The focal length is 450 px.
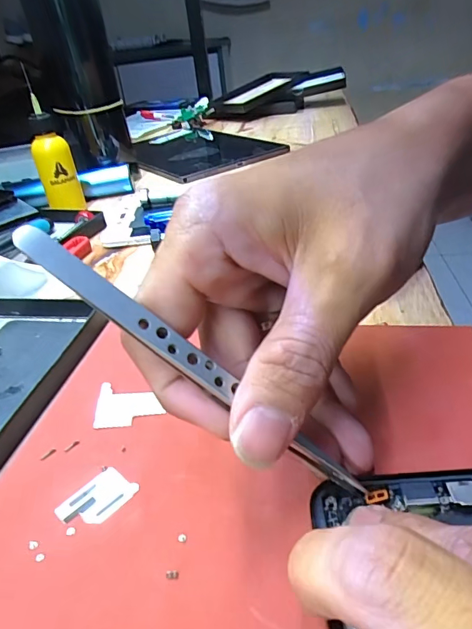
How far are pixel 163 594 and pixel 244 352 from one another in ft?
0.256

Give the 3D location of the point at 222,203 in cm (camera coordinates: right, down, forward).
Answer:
(-0.4, -3.3, 13.2)

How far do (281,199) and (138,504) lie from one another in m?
0.116

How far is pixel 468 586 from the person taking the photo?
0.071 metres

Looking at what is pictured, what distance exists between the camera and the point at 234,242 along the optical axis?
0.133 metres

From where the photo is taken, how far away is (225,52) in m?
1.609

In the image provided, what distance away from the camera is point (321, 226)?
0.434 feet

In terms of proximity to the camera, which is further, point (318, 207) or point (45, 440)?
point (45, 440)

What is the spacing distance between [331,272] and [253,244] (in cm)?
2.5

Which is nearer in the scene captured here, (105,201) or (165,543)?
(165,543)

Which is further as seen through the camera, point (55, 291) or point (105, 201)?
point (105, 201)

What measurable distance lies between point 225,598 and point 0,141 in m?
0.549

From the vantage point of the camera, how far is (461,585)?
71mm

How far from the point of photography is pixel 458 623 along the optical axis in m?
0.067

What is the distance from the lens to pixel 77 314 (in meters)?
0.275

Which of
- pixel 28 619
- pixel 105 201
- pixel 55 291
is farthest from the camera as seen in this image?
pixel 105 201

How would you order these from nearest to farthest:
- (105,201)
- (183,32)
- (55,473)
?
(55,473), (105,201), (183,32)

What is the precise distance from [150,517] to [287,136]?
1.911ft

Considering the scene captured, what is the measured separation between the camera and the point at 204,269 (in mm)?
135

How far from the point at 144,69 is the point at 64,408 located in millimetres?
1579

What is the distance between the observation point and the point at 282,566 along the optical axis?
0.442ft

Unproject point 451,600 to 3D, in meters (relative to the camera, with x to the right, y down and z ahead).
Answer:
(0.034, 0.045, 0.070)

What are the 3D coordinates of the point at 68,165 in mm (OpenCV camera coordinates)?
(-156, -139, 417)
